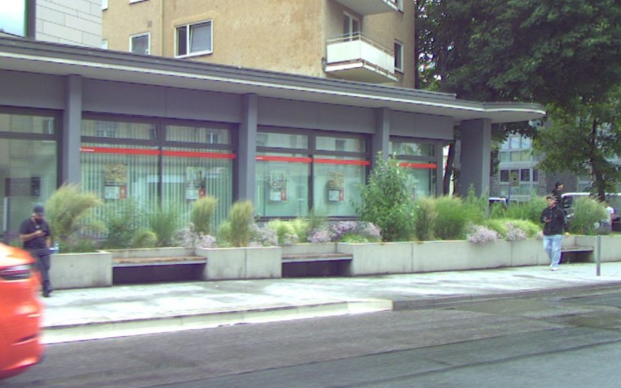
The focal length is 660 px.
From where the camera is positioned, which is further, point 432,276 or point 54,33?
point 54,33

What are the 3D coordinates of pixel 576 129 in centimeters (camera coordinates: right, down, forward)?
(1425, -340, 3956)

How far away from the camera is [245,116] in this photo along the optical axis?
1808 cm

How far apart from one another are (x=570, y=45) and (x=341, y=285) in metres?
19.9

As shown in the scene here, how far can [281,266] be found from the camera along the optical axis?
1463 centimetres

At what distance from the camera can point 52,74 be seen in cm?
1478

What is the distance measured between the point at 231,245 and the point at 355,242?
134 inches

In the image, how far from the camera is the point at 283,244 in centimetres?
1465

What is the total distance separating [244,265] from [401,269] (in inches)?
157

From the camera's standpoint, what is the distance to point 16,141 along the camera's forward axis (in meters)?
16.0

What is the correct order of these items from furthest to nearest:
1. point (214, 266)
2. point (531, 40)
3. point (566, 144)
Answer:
1. point (566, 144)
2. point (531, 40)
3. point (214, 266)

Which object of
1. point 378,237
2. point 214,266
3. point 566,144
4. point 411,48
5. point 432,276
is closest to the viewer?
point 214,266

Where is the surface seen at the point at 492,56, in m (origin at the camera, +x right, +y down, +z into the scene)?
(7.37, -5.53, 29.46)

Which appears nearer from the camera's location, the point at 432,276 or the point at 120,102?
the point at 432,276

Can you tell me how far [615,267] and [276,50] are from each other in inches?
518

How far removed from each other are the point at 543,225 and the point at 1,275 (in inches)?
631

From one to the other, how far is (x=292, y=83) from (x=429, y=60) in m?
23.7

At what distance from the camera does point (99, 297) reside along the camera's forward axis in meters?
11.2

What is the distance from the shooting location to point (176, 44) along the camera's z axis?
90.1 feet

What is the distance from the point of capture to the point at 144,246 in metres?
12.4

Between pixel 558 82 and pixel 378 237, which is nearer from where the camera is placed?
pixel 378 237

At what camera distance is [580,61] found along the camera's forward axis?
1142 inches

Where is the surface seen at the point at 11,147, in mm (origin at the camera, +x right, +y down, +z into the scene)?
(-7709, -1146, 16144)
